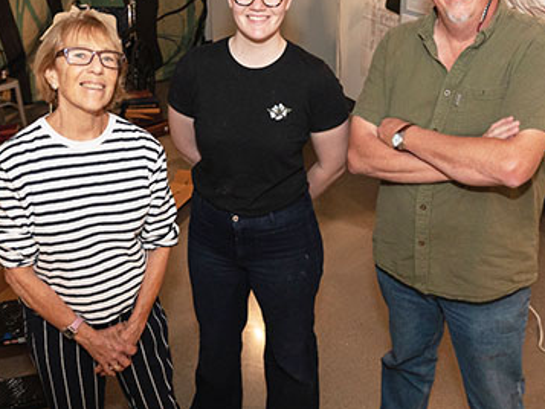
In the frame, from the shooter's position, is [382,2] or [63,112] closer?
[63,112]

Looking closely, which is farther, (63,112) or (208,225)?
(208,225)

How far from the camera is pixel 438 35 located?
186 centimetres

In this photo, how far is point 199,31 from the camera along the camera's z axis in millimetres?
7302

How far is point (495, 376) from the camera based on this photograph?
6.43 feet

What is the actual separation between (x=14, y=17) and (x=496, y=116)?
548cm

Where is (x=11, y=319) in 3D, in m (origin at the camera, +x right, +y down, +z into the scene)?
(-1.00, 0.44, 2.73)

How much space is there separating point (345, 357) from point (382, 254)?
1.16 meters

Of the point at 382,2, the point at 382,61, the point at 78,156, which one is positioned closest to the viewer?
the point at 78,156

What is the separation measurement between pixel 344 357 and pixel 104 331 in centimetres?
151

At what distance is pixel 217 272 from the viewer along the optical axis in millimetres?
2043

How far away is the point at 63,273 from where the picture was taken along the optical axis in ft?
5.80

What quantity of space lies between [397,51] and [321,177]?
0.42m

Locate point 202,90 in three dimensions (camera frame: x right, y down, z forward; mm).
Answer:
(-182, -292, 1872)

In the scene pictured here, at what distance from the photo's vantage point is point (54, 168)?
164cm

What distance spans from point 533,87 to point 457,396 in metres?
1.52

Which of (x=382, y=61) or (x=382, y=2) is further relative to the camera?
(x=382, y=2)

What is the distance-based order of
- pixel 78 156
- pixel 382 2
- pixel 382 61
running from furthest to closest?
1. pixel 382 2
2. pixel 382 61
3. pixel 78 156

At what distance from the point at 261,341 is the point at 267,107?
1.60 meters

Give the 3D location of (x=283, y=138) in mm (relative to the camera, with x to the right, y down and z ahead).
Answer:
(24, -167, 1851)

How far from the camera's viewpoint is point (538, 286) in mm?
3639

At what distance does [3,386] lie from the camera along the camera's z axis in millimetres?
2710

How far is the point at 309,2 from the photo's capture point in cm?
513
